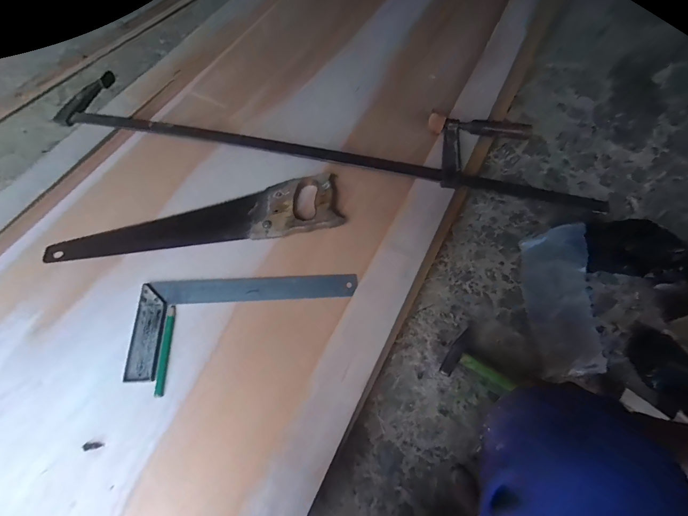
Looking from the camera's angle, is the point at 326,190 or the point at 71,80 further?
the point at 71,80

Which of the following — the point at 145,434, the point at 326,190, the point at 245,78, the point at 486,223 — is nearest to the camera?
the point at 145,434

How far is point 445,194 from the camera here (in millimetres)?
614

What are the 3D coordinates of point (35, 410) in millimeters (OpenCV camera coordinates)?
(-437, 216, 473)

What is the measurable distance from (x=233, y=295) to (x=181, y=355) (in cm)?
11.9

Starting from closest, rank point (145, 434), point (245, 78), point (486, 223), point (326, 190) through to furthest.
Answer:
point (145, 434)
point (326, 190)
point (486, 223)
point (245, 78)

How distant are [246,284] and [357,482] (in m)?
0.356

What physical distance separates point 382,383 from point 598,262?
473 mm

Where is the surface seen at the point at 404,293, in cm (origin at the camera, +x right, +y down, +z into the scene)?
(9.9, 5.9, 54.3)

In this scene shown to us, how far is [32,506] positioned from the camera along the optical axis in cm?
42.9

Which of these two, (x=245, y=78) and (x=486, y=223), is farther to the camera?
(x=245, y=78)

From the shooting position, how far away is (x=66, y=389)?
1.588 ft

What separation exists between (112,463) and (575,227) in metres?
0.856

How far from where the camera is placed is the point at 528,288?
25.31 inches

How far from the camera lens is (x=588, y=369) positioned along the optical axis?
56.1 centimetres

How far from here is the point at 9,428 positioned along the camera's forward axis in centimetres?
46.2

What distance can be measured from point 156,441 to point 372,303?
1.210ft

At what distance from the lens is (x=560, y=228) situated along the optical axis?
665 mm

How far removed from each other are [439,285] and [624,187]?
523 millimetres

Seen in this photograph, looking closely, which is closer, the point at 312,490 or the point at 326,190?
the point at 312,490

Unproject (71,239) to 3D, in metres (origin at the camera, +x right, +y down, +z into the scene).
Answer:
(-0.483, -0.034, 0.592)

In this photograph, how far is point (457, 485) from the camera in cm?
49.3

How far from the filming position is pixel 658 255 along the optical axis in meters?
0.564
